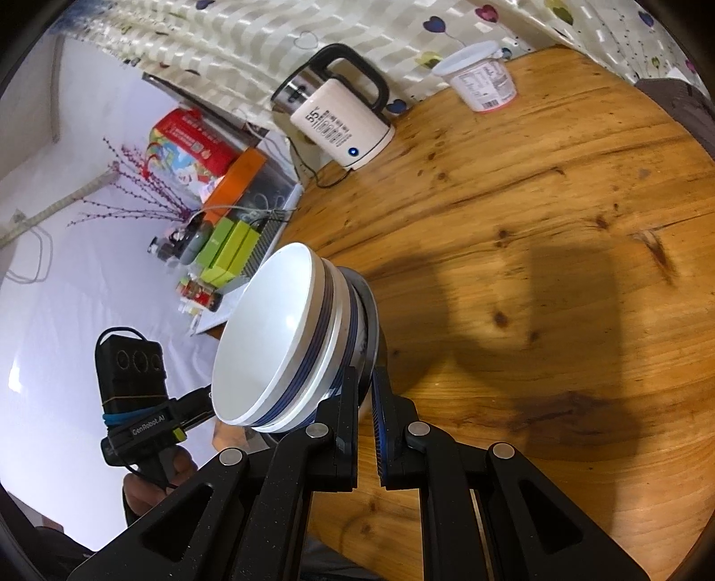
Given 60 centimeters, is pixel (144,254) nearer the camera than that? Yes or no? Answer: no
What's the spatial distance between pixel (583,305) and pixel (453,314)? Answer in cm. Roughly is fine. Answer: about 10 centimeters
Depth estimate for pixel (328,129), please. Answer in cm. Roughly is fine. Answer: about 44 centimeters
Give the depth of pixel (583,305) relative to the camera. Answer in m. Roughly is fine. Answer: about 0.13 meters
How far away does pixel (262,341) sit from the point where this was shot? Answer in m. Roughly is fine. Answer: about 0.18 meters
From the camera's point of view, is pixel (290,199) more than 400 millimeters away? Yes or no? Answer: yes
